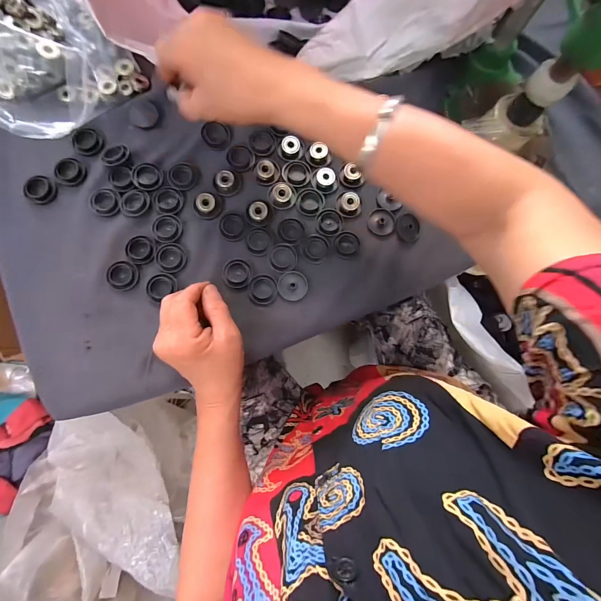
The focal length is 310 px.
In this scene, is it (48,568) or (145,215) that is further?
(48,568)

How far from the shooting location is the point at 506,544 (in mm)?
142

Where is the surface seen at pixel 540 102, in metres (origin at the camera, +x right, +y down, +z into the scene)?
(0.249, -0.206, 0.323)

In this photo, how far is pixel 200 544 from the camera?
299mm

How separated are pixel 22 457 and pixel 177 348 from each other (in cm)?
65.9

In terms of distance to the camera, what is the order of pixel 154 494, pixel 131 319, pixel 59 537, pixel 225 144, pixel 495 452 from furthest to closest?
pixel 59 537 → pixel 154 494 → pixel 225 144 → pixel 131 319 → pixel 495 452

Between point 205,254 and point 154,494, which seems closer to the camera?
point 205,254

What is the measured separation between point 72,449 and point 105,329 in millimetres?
247

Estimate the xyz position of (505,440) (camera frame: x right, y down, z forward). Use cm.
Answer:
(12.3, 8.4, 18.6)

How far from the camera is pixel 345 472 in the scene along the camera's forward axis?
257mm

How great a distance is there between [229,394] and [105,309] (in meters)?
0.170

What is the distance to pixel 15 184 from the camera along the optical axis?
1.165 ft

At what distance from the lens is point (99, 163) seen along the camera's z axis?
0.365 meters

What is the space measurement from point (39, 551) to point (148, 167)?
0.572 metres

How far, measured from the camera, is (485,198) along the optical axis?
22.6cm

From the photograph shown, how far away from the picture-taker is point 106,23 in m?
0.298

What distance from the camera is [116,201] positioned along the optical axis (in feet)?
1.179

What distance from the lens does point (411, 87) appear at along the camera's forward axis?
41.1 cm

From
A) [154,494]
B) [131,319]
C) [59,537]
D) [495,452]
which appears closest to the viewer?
[495,452]

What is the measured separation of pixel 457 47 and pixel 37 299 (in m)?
0.559

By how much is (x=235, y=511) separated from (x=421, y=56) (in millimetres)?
557

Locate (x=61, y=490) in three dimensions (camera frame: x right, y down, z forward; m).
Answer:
(-0.316, 0.252, 0.412)

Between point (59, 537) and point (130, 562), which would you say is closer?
point (130, 562)
